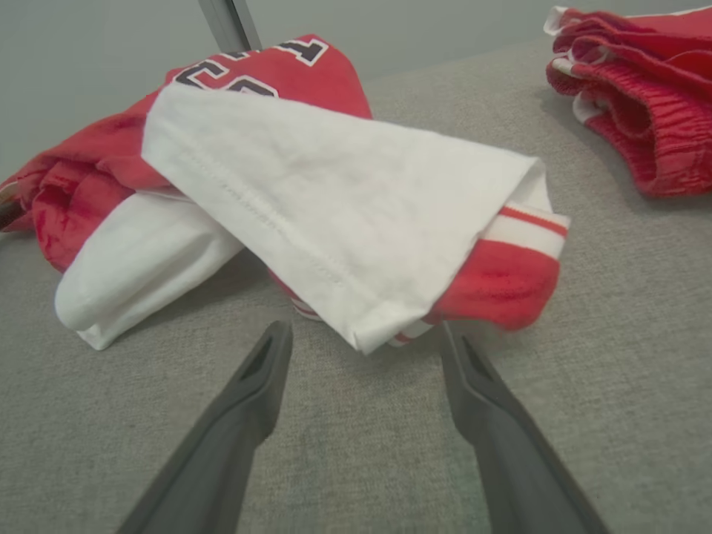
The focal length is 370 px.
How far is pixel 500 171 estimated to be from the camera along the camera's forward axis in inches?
4.69

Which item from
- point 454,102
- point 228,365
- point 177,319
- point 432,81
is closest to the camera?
point 228,365

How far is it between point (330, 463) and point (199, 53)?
695 mm

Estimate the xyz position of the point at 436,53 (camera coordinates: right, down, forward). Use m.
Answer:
(0.133, -0.356, 0.635)

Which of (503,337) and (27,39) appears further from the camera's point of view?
(27,39)

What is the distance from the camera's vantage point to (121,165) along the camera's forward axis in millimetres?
177

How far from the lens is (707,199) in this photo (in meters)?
0.158

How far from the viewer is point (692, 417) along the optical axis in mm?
104

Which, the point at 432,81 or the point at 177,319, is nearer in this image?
the point at 177,319

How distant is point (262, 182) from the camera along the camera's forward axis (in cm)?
13.5

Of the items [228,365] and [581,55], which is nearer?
[228,365]

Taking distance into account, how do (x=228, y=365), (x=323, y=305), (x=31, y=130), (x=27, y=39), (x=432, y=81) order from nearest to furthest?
(x=323, y=305) < (x=228, y=365) < (x=432, y=81) < (x=27, y=39) < (x=31, y=130)

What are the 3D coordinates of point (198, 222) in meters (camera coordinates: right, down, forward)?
(-0.066, -0.018, 0.154)

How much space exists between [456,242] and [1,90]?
34.69 inches

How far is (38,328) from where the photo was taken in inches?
7.47

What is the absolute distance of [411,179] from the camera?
0.414 ft

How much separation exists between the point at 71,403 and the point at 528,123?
283mm

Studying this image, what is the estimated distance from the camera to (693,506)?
90mm

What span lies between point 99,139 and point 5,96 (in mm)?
690

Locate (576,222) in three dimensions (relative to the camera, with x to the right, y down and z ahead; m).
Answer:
(0.098, -0.020, 0.163)

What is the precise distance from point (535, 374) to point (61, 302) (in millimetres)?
191

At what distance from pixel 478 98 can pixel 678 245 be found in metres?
0.174

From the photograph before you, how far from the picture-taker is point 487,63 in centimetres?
32.5
